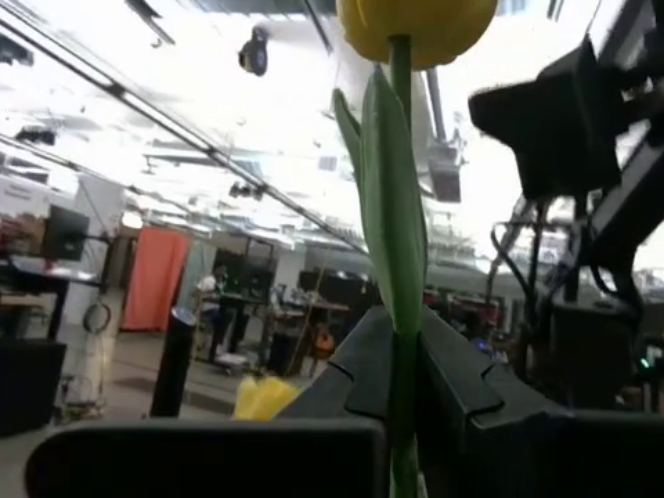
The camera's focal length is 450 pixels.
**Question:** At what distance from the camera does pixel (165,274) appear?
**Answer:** around 520 centimetres

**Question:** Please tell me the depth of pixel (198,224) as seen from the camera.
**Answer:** around 535 centimetres

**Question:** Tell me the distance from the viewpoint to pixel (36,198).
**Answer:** around 373 centimetres

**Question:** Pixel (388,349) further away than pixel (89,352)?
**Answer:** no

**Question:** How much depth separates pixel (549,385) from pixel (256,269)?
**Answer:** around 503 centimetres

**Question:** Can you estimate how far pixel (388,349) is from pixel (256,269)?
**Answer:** around 540 centimetres

